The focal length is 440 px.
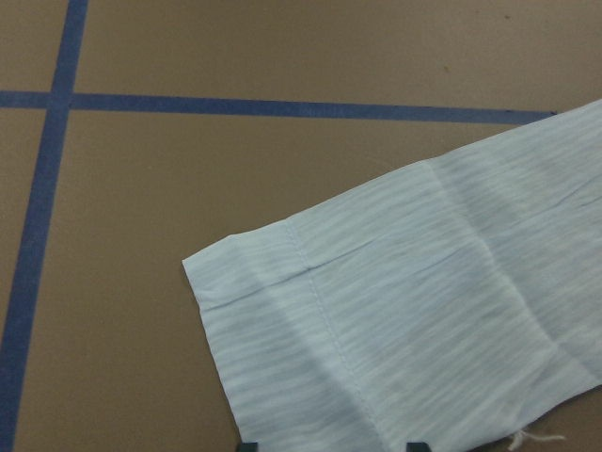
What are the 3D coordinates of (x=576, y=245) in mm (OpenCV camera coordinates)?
(136, 8, 217)

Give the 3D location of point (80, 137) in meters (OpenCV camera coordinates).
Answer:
(-0.103, -0.042, 0.204)

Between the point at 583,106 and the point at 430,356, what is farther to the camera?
the point at 583,106

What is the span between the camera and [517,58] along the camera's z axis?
0.883 feet

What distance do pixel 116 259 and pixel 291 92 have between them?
122mm

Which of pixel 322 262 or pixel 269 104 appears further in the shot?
pixel 269 104

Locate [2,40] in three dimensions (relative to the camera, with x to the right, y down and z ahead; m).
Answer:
(-0.151, -0.095, 0.220)

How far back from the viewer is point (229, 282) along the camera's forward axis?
0.183 metres

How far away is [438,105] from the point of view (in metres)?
0.244

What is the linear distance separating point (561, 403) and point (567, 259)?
68 mm

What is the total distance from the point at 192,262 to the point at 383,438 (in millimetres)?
103

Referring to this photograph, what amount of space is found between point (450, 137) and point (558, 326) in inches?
4.23

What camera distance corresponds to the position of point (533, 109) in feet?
0.833

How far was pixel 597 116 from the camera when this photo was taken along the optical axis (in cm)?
25.7

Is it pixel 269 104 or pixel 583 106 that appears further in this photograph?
pixel 583 106

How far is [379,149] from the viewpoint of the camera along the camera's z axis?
0.741ft

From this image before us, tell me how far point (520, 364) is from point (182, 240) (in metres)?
0.155

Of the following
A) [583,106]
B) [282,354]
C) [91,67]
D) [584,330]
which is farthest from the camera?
[583,106]

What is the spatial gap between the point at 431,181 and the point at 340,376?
107 millimetres

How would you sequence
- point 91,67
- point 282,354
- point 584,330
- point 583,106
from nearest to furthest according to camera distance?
point 282,354, point 584,330, point 91,67, point 583,106

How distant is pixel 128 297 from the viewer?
0.178m

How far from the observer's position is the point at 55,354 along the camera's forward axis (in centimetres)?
16.5

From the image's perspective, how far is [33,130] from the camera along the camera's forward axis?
202mm
